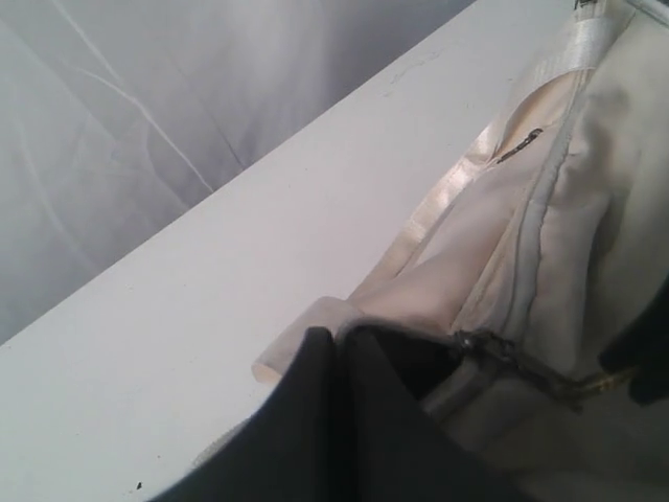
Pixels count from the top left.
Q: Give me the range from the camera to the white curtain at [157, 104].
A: 576 mm.
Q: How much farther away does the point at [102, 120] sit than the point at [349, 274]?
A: 122 mm.
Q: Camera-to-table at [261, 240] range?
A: 500 mm.
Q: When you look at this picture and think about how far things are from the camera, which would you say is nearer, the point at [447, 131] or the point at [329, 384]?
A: The point at [329, 384].
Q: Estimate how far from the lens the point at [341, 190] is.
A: 506 mm.
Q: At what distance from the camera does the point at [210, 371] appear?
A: 413 mm.
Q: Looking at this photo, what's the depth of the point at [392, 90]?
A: 594 mm.
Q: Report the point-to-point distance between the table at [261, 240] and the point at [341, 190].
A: 91 mm.
